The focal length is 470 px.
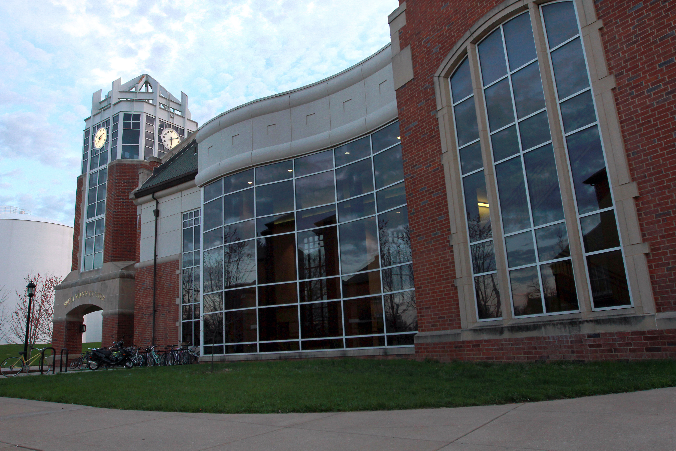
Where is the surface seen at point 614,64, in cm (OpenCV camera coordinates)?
(483, -280, 827)

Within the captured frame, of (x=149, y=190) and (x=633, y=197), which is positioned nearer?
(x=633, y=197)

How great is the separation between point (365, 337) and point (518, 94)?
311 inches

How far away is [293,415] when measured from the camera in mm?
5867

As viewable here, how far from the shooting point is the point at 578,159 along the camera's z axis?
344 inches

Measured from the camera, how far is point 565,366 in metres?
7.85

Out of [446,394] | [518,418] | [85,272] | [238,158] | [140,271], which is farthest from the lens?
[85,272]

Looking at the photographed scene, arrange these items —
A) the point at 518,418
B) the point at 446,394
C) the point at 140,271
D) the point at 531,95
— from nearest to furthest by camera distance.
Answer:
the point at 518,418 < the point at 446,394 < the point at 531,95 < the point at 140,271

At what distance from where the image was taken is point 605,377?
627cm

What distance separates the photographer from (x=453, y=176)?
35.8 ft

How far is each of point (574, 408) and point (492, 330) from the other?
481cm

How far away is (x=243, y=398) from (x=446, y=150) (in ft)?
23.5

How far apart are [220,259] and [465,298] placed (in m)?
10.5

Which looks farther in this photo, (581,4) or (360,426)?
(581,4)

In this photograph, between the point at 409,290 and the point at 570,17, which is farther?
the point at 409,290

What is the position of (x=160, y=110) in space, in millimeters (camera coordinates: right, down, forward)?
(-12046, -7790, 32188)

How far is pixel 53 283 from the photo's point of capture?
52906mm

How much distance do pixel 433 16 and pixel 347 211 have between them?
20.1 ft

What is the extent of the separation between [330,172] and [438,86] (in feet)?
17.4

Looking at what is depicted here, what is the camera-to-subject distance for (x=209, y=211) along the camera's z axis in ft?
61.7

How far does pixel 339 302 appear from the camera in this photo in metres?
14.9

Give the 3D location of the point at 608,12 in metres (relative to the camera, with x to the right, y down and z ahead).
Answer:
(4.80, -3.77, 8.42)

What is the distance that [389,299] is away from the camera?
13609mm
